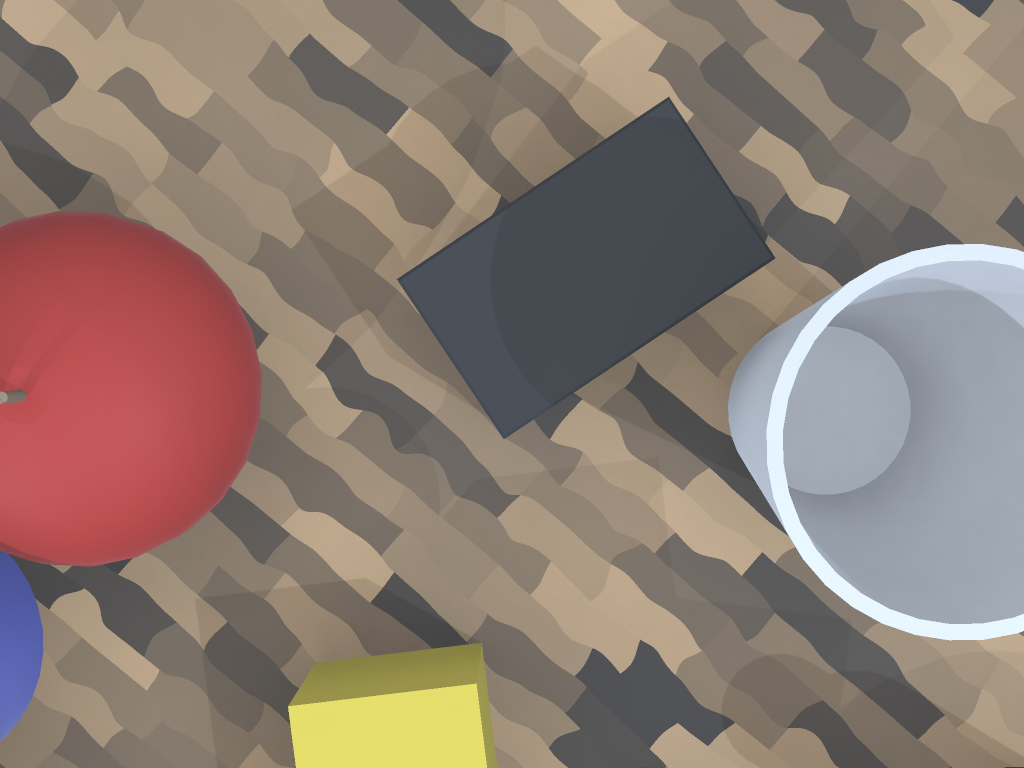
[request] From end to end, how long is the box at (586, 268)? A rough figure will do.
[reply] 0.08 m
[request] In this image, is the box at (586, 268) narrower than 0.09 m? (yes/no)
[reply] Yes
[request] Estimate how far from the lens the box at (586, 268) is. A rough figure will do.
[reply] 0.31 m
